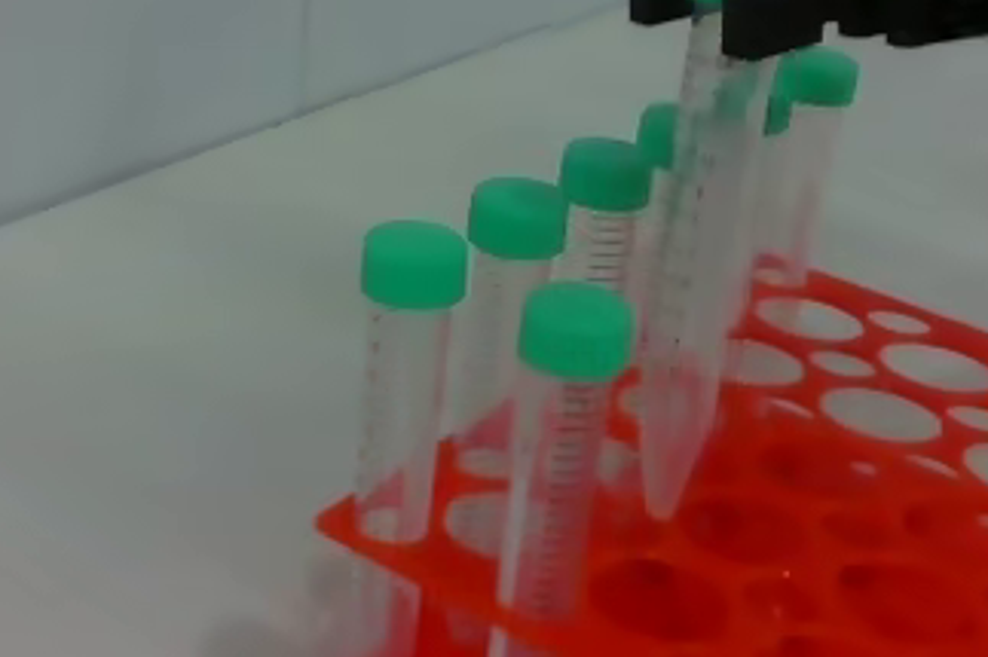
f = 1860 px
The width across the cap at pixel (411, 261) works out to 20mm.
